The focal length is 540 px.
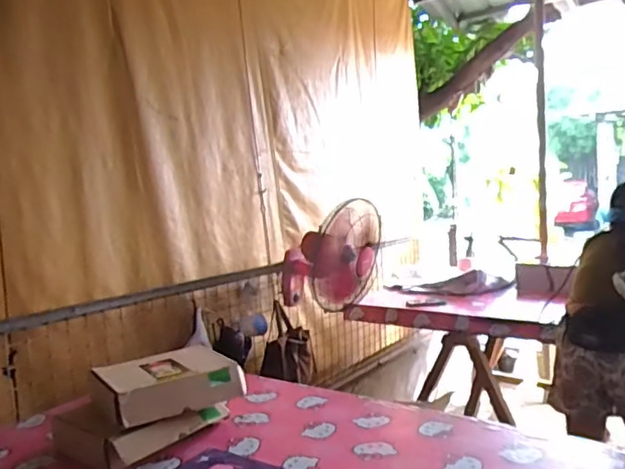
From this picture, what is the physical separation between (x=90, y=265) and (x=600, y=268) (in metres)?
1.671

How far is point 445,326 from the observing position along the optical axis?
2314 millimetres

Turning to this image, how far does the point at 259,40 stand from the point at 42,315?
1.489 m

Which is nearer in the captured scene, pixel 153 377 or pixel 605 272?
pixel 153 377

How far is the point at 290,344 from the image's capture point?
6.601 ft

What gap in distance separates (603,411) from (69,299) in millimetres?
1687

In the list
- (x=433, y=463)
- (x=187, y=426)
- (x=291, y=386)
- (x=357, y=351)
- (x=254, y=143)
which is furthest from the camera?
(x=357, y=351)

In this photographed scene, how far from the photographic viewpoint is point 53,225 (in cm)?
153.4

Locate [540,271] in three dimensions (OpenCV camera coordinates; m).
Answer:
(1.083, 0.174, 2.585)

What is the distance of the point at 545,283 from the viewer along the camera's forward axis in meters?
2.556

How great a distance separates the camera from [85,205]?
5.350ft

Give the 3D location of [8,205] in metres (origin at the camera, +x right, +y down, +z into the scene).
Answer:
(-0.797, -0.076, 1.420)

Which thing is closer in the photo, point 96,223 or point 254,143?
point 96,223

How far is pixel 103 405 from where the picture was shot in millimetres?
1171

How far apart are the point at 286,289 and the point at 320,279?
23.4 centimetres

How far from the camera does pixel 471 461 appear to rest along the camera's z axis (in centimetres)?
101.0

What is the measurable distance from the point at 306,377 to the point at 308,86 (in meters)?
1.383

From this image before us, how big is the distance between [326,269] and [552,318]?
0.804 m

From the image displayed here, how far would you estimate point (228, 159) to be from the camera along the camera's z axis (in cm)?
213.3

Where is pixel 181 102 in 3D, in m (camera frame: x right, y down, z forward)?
(-0.475, -0.477, 1.956)

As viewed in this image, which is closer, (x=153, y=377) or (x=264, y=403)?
(x=153, y=377)

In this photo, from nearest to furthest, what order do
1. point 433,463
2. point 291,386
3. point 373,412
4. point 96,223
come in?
point 433,463
point 373,412
point 291,386
point 96,223

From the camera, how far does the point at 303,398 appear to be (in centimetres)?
134.0
